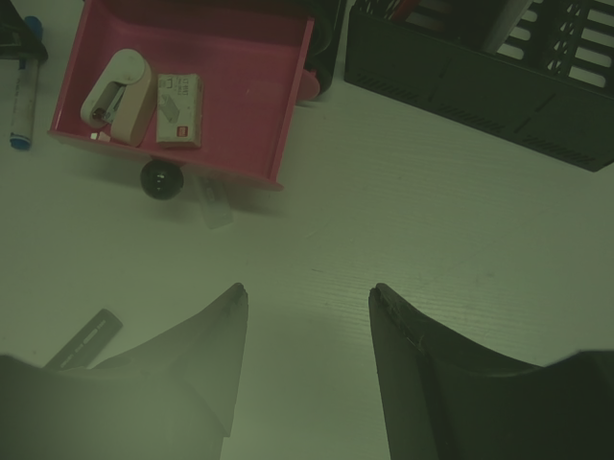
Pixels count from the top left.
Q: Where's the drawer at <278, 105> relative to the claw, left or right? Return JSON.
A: {"result": "left"}
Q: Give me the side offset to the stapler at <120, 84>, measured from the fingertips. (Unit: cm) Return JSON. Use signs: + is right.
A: {"right_cm": -13.8}
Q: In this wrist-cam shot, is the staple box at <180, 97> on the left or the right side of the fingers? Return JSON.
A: {"result": "left"}
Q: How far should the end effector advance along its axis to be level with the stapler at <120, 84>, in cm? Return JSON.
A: {"result_cm": 18.6}
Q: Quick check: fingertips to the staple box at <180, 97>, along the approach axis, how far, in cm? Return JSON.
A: {"result_cm": 18.1}
